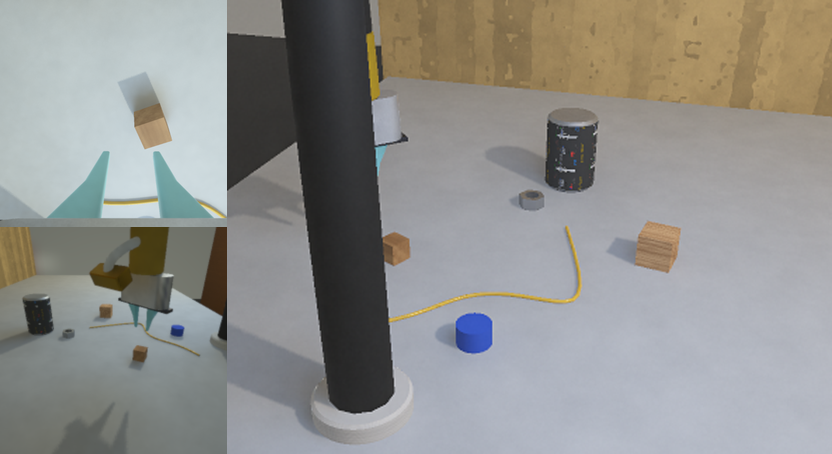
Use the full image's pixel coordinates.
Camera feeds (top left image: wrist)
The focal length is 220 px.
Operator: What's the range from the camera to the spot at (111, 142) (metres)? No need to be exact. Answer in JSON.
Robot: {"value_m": 0.23}
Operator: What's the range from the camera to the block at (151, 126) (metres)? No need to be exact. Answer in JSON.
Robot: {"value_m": 0.19}
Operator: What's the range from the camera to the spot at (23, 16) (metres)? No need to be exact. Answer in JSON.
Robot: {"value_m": 0.18}
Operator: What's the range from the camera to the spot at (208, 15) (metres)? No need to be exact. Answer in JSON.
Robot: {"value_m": 0.16}
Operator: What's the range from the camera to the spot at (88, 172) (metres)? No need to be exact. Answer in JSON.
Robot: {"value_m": 0.26}
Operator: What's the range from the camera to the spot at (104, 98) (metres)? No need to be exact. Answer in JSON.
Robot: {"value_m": 0.21}
